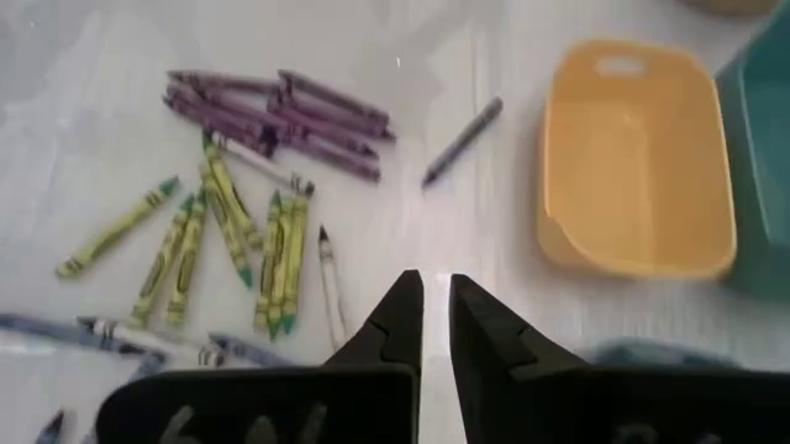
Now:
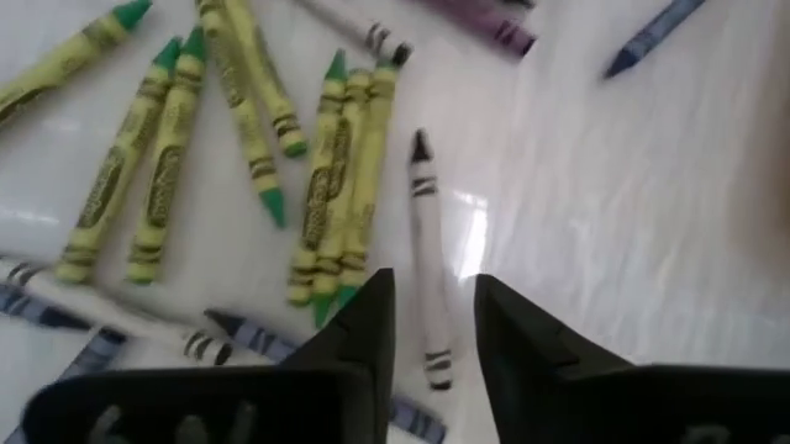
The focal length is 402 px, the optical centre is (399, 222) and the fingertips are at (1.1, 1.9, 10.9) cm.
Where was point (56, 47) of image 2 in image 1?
[131, 207]
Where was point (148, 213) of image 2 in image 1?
[178, 286]
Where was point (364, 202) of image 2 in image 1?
[294, 266]
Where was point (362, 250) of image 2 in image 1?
[294, 292]
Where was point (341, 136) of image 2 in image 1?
[279, 234]
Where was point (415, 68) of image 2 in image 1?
[318, 194]
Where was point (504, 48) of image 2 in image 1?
[365, 178]
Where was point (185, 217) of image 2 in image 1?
[197, 286]
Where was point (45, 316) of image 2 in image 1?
[121, 348]
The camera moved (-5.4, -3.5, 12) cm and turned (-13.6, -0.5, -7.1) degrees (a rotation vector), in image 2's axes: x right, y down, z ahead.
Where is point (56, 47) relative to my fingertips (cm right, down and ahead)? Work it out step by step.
Match in image 1: (131, 207)
Lens distortion: small
Corrected for the turn = (131, 207) rotated by (13.6, 0.5, 7.1) degrees = (133, 74)
Parallax in x = 133 - 56 = 77 px
Pixels from centre = 133 - 399 = -266 px
Depth = (focal length * move right - pixels from centre * move ahead) / parallax = (402 * (-5.4) - (-266) * 12) / 77 = (-2170.8 - (-3192)) / 77 = 1021.2 / 77 = 13.3 cm
Right of the camera = (x - centre x) * depth / focal length = (56 - 399) * 13.3 / 402 = -11.3 cm
Down from the camera = (y - centre y) * depth / focal length = (47 - 222) * 13.3 / 402 = -5.8 cm
Offset = (right, down, depth) - fingertips = (-11.3, -5.8, 13.3) - (1.1, 1.9, 10.9) = (-12.4, -7.7, 2.4) cm
Between the fingers? no
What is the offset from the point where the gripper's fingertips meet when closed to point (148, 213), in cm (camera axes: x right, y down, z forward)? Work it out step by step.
Match in image 1: (178, 286)
Lens distortion: small
Corrected for the turn = (178, 286) rotated by (13.6, 0.5, 7.1) degrees = (183, 163)
Parallax in y = 163 - 213 = -50 px
Pixels from centre = 163 - 222 = -59 px
Depth = (focal length * move down - pixels from centre * move ahead) / parallax = (402 * (-3.5) - (-59) * 12) / (-50) = (-1407 - (-708)) / (-50) = -699 / (-50) = 14.0 cm
Right of the camera = (x - centre x) * depth / focal length = (148 - 399) * 14.0 / 402 = -8.7 cm
Down from the camera = (y - centre y) * depth / focal length = (213 - 222) * 14.0 / 402 = -0.3 cm
Offset = (right, down, depth) - fingertips = (-8.7, -0.3, 14.0) - (1.1, 1.9, 10.9) = (-9.8, -2.2, 3.1) cm
Between the fingers? no
